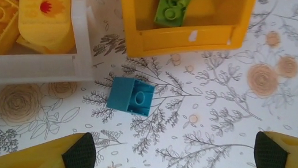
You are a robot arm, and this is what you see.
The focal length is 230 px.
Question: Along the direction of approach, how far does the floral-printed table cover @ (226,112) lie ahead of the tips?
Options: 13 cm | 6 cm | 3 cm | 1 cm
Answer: 13 cm

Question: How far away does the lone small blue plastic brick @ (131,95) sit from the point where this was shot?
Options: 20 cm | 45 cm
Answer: 20 cm

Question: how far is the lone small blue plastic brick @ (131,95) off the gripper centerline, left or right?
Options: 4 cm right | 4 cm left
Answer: 4 cm left

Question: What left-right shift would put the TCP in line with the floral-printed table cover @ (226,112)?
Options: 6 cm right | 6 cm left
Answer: 6 cm right

